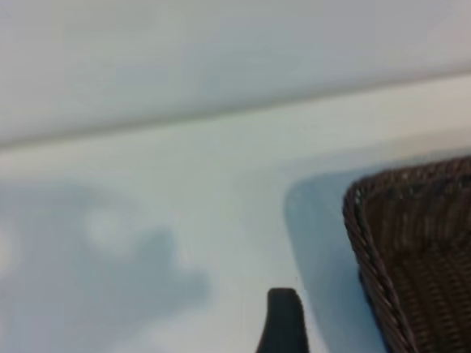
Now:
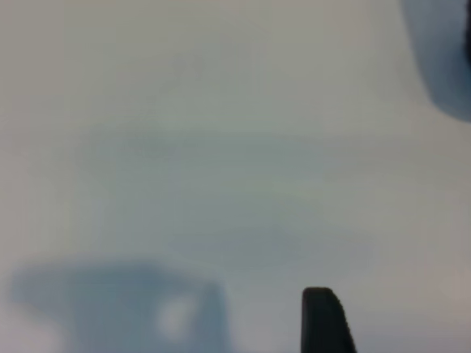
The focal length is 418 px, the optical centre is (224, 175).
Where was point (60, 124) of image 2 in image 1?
out of view
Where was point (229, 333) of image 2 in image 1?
out of view
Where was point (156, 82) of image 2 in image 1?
out of view
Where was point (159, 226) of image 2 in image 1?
out of view
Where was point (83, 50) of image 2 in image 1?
out of view
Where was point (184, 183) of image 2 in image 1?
out of view
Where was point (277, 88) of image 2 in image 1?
out of view
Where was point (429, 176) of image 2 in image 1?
out of view
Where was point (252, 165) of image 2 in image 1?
out of view
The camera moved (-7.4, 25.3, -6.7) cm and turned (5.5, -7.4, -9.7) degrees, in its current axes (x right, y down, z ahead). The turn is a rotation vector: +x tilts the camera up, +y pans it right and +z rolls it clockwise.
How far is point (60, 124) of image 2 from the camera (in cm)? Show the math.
Match in image 1: out of view, so can't triangulate
Estimated depth ≈ 29.8 cm
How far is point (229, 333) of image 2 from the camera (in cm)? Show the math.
Match in image 1: out of view, so can't triangulate
Estimated depth ≈ 23.3 cm
